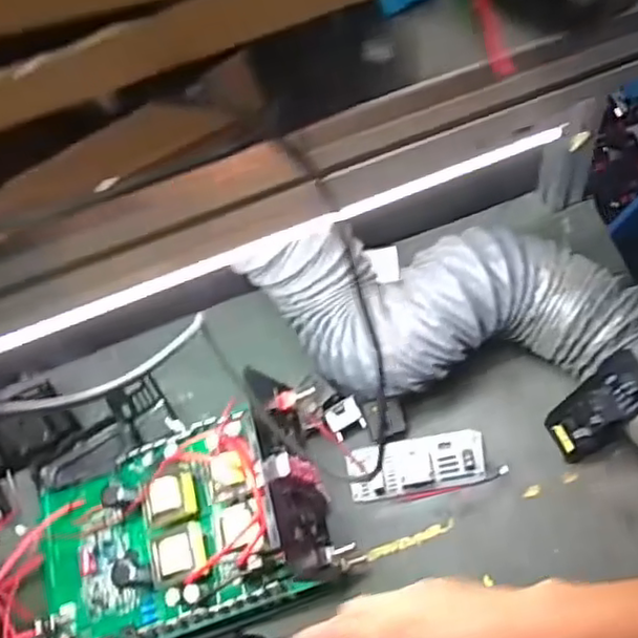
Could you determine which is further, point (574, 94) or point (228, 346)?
point (228, 346)

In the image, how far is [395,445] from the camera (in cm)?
69.8

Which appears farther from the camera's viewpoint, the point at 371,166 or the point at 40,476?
the point at 40,476

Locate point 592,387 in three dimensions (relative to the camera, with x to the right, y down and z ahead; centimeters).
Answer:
(26.8, 6.7, 62.6)

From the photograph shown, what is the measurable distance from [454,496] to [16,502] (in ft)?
1.542

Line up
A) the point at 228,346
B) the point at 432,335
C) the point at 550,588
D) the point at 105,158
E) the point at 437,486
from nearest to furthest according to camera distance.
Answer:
the point at 105,158 < the point at 550,588 < the point at 432,335 < the point at 437,486 < the point at 228,346

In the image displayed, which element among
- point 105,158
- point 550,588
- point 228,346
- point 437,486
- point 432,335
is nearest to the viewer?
point 105,158

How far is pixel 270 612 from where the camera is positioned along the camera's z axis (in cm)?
66.2

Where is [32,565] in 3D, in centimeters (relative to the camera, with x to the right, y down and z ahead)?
(-27.9, 24.7, 70.9)

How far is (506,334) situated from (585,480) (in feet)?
0.566

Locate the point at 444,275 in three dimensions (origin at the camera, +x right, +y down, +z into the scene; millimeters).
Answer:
(117, -39, 613)

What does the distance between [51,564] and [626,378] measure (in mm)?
589

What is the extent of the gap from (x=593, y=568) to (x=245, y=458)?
0.354 m

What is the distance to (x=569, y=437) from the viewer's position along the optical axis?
63.4 centimetres

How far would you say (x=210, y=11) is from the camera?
25.2cm

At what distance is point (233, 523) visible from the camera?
1.994ft

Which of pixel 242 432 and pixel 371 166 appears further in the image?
pixel 242 432

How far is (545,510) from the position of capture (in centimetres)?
65.4

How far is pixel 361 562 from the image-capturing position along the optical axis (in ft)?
2.126

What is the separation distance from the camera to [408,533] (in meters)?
0.671

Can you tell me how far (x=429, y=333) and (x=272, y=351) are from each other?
232 millimetres

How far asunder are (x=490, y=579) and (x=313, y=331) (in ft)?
1.009

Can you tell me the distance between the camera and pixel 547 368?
69.0cm
